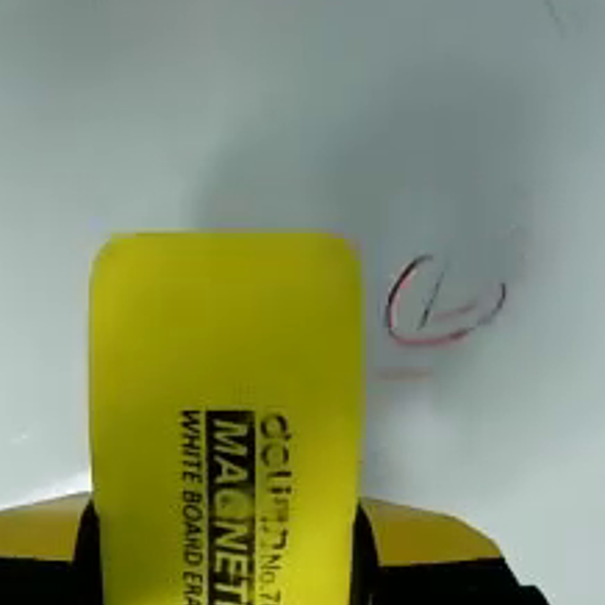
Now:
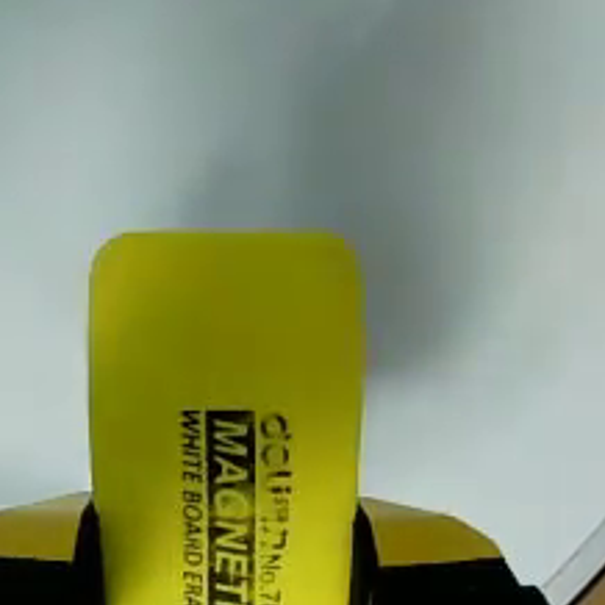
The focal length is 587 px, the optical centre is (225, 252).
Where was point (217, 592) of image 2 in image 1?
moved
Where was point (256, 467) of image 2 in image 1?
moved
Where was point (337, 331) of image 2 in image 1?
moved
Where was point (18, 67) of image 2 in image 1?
out of view
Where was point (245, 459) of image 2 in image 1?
moved
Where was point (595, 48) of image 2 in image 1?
out of view
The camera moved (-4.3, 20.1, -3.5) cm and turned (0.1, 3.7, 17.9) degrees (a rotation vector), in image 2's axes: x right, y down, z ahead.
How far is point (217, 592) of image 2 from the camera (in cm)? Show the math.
Match in image 1: it moved, so can't triangulate
Depth by eye ≈ 8.7 cm
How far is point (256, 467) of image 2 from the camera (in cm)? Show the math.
Match in image 1: it moved, so can't triangulate
Depth by eye ≈ 9.1 cm
